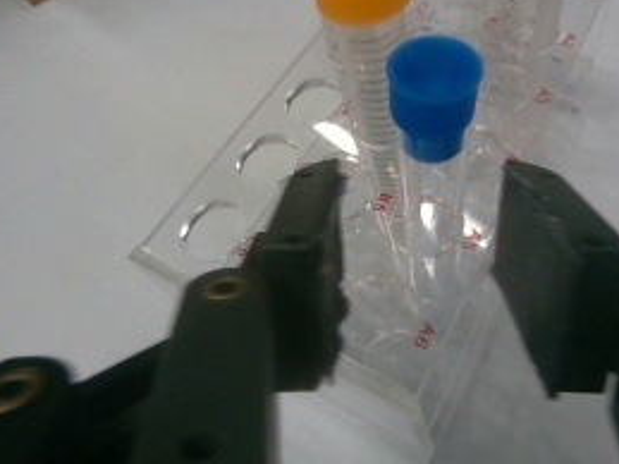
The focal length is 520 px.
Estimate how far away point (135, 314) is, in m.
0.199
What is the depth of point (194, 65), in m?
0.280
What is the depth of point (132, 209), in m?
0.230
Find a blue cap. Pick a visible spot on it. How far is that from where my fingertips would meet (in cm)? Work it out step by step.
Where the fingertips would meet: at (410, 206), depth: about 11.2 cm
Blue cap: at (436, 65), depth: about 7.5 cm
Ahead = object depth - fingertip depth = 7.5 - 11.2 = -3.7 cm
Right of the fingertips: about 0.1 cm
Down from the fingertips: about -2.2 cm
Distance = sqrt(ahead^2 + right^2 + down^2) = sqrt((-3.7)^2 + 0.1^2 + (-2.2)^2) = 4.3 cm
